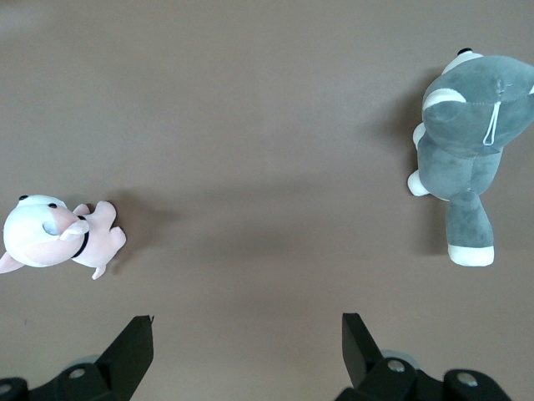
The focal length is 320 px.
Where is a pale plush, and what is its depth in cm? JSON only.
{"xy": [479, 104], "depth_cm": 33.9}
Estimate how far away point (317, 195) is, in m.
0.546
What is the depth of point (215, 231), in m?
0.591
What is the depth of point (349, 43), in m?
0.493
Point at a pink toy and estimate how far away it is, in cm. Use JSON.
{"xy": [45, 234], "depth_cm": 47.0}
